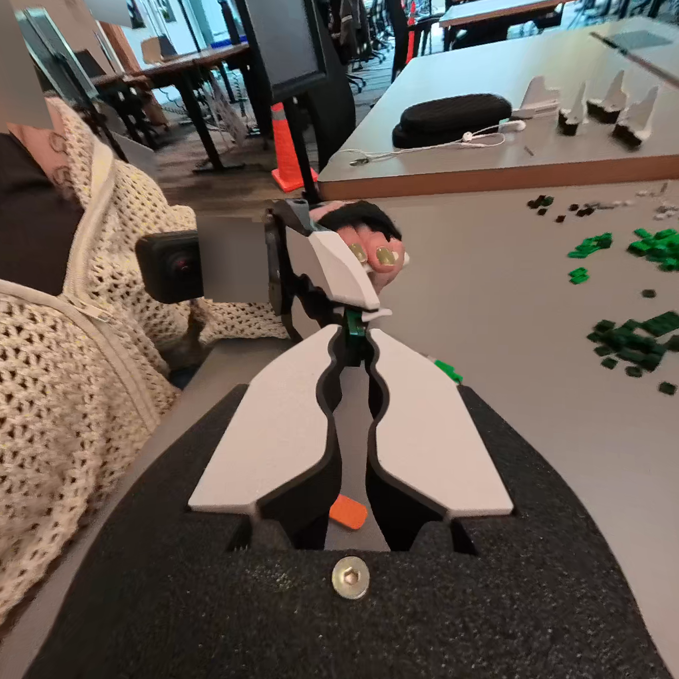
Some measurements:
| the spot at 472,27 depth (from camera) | 2.163 m |
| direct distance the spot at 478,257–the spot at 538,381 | 0.181 m |
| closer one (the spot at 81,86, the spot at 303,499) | the spot at 303,499 |
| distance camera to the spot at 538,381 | 0.244 m |
